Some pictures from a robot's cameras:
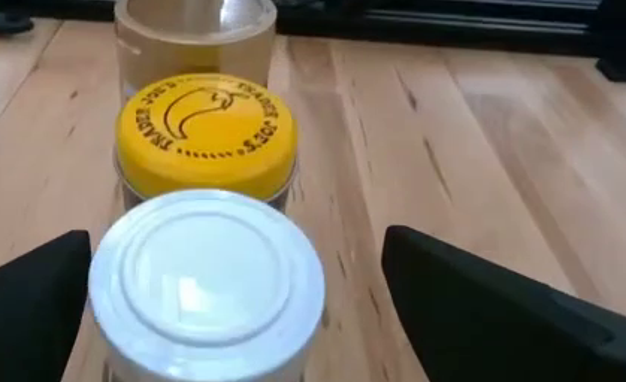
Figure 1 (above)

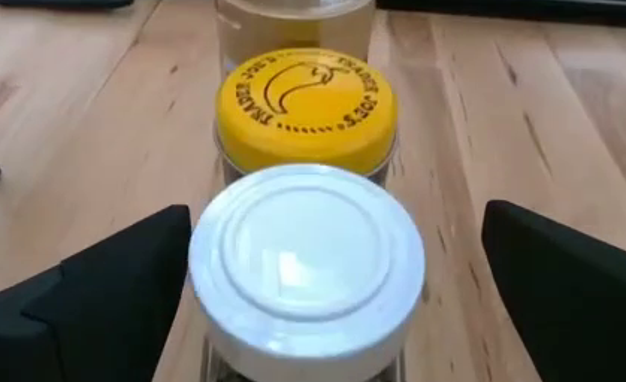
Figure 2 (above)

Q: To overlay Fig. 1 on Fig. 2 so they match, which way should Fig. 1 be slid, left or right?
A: Right
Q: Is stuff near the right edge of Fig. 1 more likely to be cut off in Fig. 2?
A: Yes
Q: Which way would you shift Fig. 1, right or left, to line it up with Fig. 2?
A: Right
